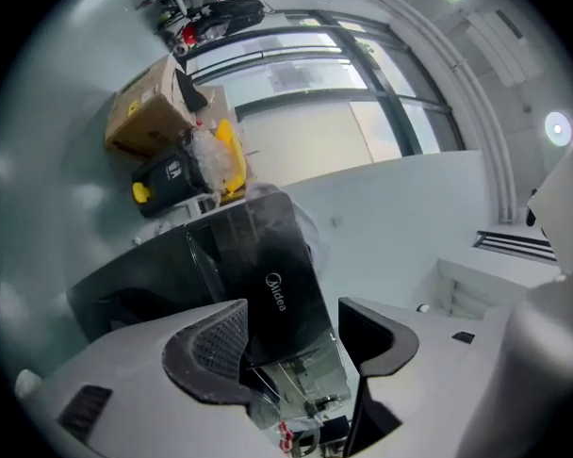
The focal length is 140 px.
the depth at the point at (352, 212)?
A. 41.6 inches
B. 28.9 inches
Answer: A.
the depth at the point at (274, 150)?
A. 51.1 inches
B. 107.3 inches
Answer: A.
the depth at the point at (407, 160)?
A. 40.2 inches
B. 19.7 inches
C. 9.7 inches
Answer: A.
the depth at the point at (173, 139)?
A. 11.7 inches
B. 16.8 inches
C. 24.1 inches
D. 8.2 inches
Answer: C.
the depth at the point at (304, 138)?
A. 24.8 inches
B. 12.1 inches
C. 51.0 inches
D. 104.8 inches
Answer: C.
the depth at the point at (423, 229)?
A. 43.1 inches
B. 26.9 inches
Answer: A.
